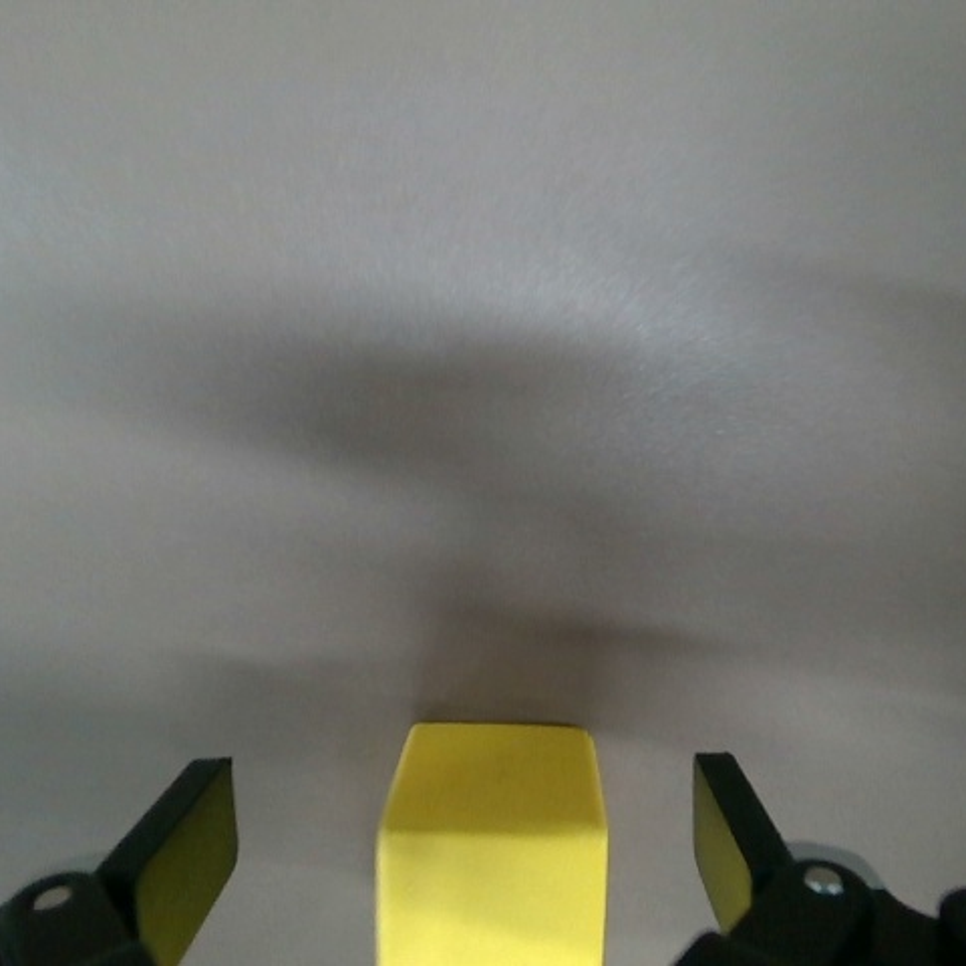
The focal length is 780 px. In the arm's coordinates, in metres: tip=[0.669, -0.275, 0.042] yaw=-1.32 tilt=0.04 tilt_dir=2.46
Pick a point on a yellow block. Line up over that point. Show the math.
Yellow block: pixel (494, 826)
Where the gripper would land: (479, 685)
Error right in the image: about 0.005 m
Error up in the image: about -0.012 m
Image right, in the arm's axes = (cos(yaw), sin(yaw)) = (cos(-1.32), sin(-1.32)) = (0.248, -0.969)
Image up, in the arm's axes = (-sin(yaw), cos(yaw)) = (0.969, 0.248)
Move = error right * image right + error up * image up = 0.005 * (0.248, -0.969) + (-0.012) * (0.969, 0.248) = (-0.010, -0.008) m
Target = tip + move = (0.669, -0.275) + (-0.010, -0.008) = (0.659, -0.283) m
Distance to move = sqrt((-0.010)^2 + (-0.008)^2) = 0.013 m
Lined up already (within 0.02 m)? 0.013 < 0.02, so yes
